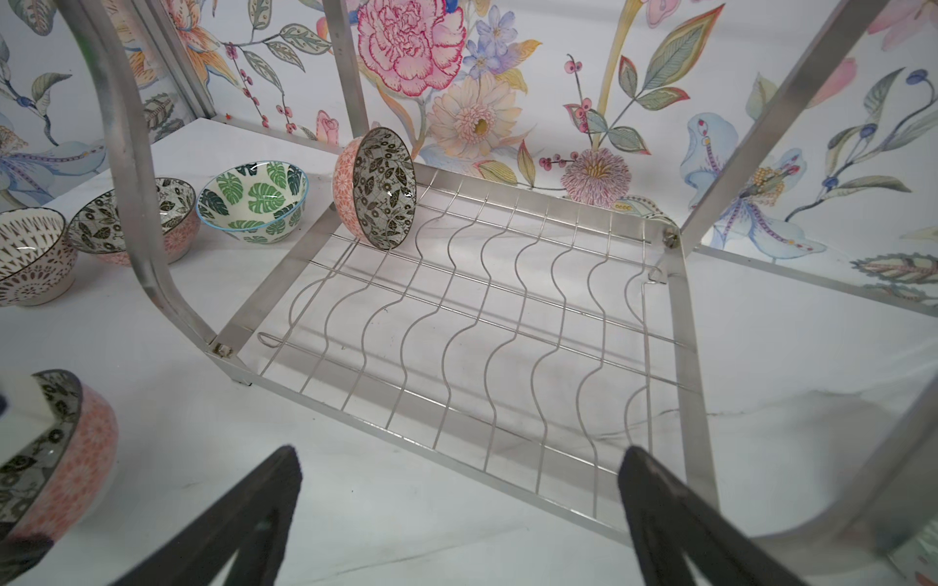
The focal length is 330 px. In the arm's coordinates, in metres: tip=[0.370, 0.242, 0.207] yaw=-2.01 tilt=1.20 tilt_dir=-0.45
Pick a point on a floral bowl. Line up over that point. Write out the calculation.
Floral bowl: pixel (373, 177)
Going straight down, the gripper lands at: (452, 545)
Offset right in the picture: about -0.101 m
Offset up in the picture: about 0.312 m
Picture right, in the arm's axes = (cos(yaw), sin(yaw)) = (cos(-2.01), sin(-2.01)) = (-0.425, -0.905)
Picture up, in the arm's axes = (-sin(yaw), cos(yaw)) = (0.905, -0.425)
Move = offset right * picture right + offset up * picture up = -0.101 * (-0.425, -0.905) + 0.312 * (0.905, -0.425) = (0.325, -0.041) m
Goal = tip + move = (0.370, 0.242) + (0.325, -0.041) = (0.695, 0.201) m
Length of the move = sqrt(0.325^2 + (-0.041)^2) = 0.328 m
Lined up before the move (within 0.02 m)? 0.328 >= 0.02, so no
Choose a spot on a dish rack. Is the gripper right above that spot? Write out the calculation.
Dish rack: pixel (500, 345)
Going straight down, the gripper lands at: (452, 545)
Offset right in the picture: about 0.043 m
Offset up in the picture: about 0.150 m
Picture right, in the arm's axes = (cos(yaw), sin(yaw)) = (cos(-2.01), sin(-2.01)) = (-0.425, -0.905)
Picture up, in the arm's axes = (-sin(yaw), cos(yaw)) = (0.905, -0.425)
Move = offset right * picture right + offset up * picture up = 0.043 * (-0.425, -0.905) + 0.150 * (0.905, -0.425) = (0.117, -0.103) m
Goal = tip + move = (0.370, 0.242) + (0.117, -0.103) = (0.487, 0.139) m
Length of the move = sqrt(0.117^2 + (-0.103)^2) = 0.156 m
Lined up (within 0.02 m)? 0.156 >= 0.02, so no
